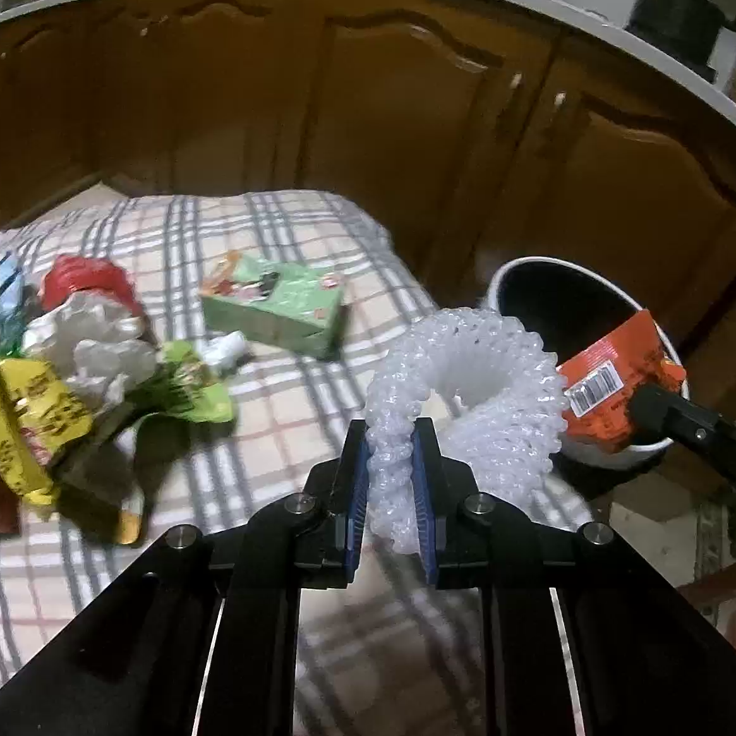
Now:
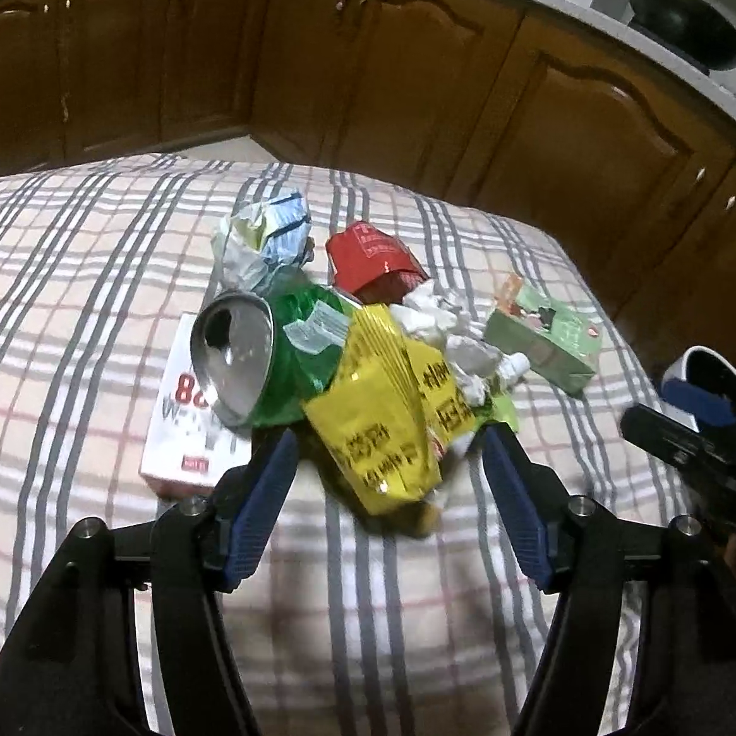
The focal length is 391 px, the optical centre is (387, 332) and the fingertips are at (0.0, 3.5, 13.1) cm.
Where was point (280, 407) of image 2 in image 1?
out of view
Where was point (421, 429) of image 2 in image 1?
[17, 439]
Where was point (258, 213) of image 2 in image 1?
out of view
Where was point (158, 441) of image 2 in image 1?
out of view
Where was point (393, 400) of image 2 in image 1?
[2, 417]
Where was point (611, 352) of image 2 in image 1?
[382, 296]
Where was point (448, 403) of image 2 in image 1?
[51, 410]
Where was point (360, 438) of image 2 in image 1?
out of view
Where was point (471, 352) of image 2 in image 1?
[94, 353]
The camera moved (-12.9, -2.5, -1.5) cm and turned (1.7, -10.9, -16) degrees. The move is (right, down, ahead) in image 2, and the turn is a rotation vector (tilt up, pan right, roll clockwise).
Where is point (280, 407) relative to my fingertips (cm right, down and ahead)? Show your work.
Match in image 1: out of view, so can't triangulate
Depth ≈ 13.9 cm
Right of the camera ≈ -3.9 cm
Down from the camera ≈ 2.8 cm
From the fingertips = (right, down, depth) − fingertips = (-3.9, 2.8, 13.9) − (0.0, 3.5, 13.1) = (-3.9, -0.7, 0.8) cm
Is that point where the fingertips would close? maybe
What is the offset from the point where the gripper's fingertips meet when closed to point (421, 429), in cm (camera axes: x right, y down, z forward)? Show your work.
Match in image 1: (17, 439)
Lens distortion: too large to triangulate
Depth ≈ 12.7 cm
Right of the camera = (x − centre x) × depth ÷ focal length = (421 − 387) × 12.7 ÷ 391 = 1.1 cm
Down from the camera = (y − centre y) × depth ÷ focal length = (429 − 332) × 12.7 ÷ 391 = 3.2 cm
From the fingertips = (right, down, depth) − fingertips = (1.1, 3.2, 12.7) − (0.0, 3.5, 13.1) = (1.1, -0.3, -0.4) cm
Is that point where the fingertips would close? yes
